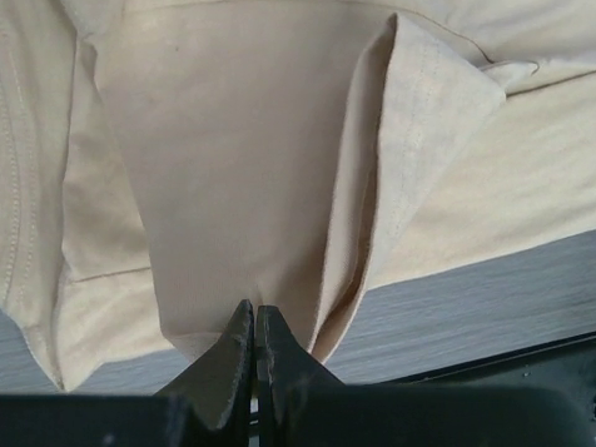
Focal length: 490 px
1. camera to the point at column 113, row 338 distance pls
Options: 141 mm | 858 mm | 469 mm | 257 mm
257 mm
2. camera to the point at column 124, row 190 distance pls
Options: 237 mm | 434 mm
237 mm
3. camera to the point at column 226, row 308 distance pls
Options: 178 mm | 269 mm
178 mm
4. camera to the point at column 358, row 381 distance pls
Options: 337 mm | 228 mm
337 mm
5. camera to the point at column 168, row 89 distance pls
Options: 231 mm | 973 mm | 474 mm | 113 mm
231 mm
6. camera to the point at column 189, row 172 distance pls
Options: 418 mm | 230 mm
230 mm
